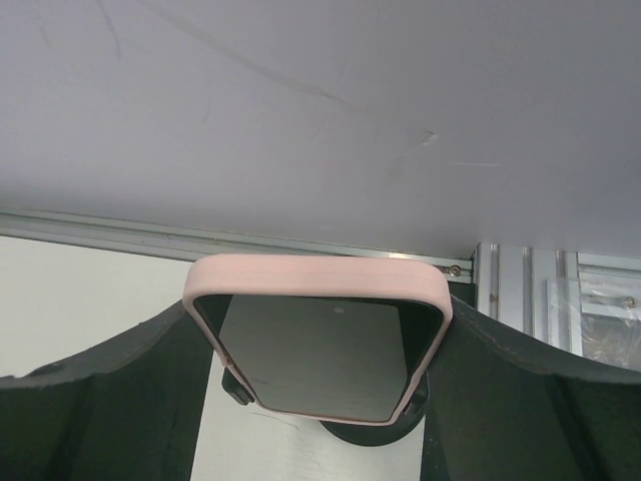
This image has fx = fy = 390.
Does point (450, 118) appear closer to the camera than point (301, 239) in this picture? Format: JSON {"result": true}
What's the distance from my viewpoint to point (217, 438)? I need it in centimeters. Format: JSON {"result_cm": 35.2}
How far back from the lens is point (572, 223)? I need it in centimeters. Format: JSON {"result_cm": 31.4}
